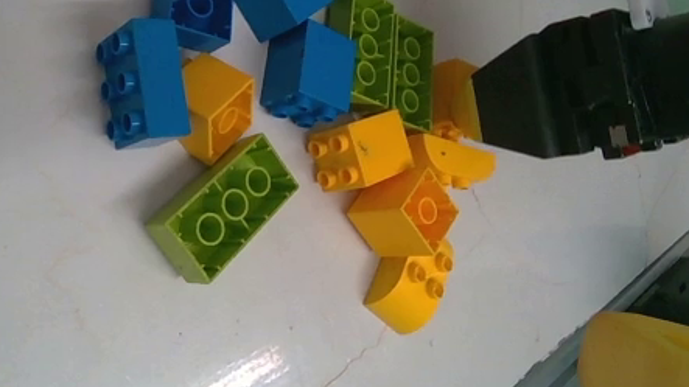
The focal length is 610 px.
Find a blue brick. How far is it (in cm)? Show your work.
Pixel: (143, 94)
Edges: (132, 19), (150, 144)
Apparent size = √((150 − 132)² + (144 − 19)²) = 126 px
Physical size ≈ 4.9 cm
Depth = focal length × physical size ÷ apparent size = 610 × 4.9 ÷ 126 = 23.7 cm
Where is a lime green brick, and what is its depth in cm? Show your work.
Pixel: (412, 39)
Edges: (411, 129), (413, 22)
Apparent size = √((413 − 411)² + (129 − 22)²) = 107 px
Physical size ≈ 6.4 cm
Depth = focal length × physical size ÷ apparent size = 610 × 6.4 ÷ 107 = 36.5 cm
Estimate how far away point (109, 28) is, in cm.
26.5
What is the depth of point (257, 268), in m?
0.29
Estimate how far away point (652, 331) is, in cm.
8.2
